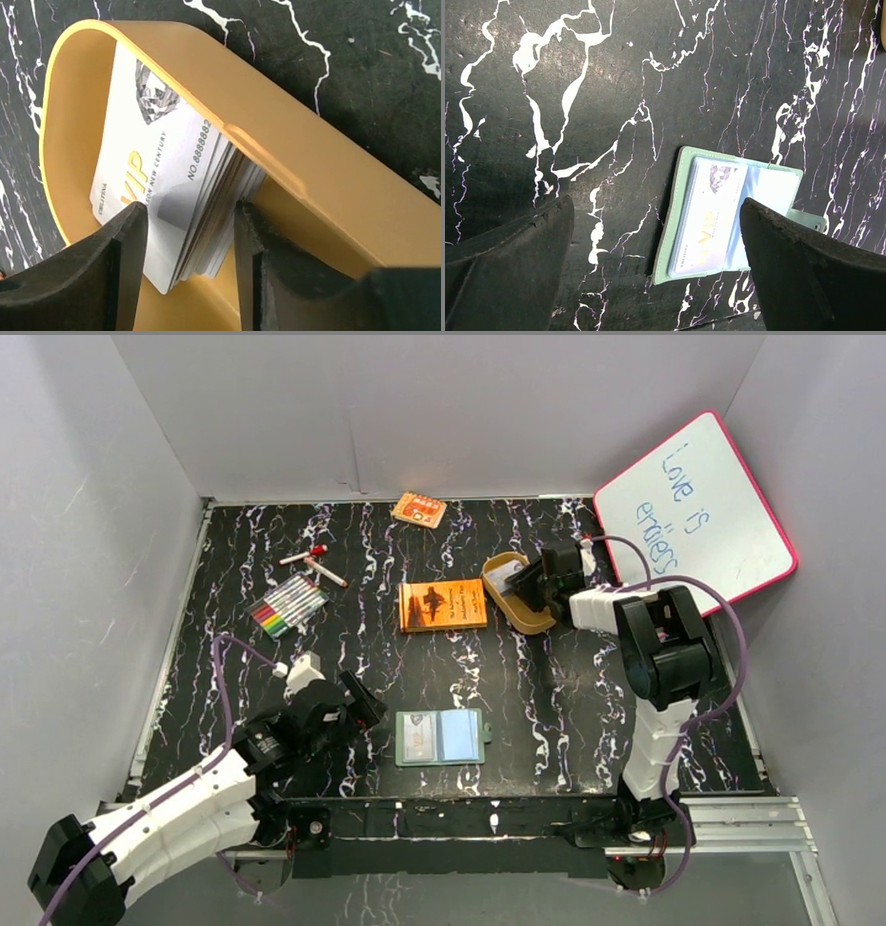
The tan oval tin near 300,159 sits 6.4 cm from the gripper's fingertips.
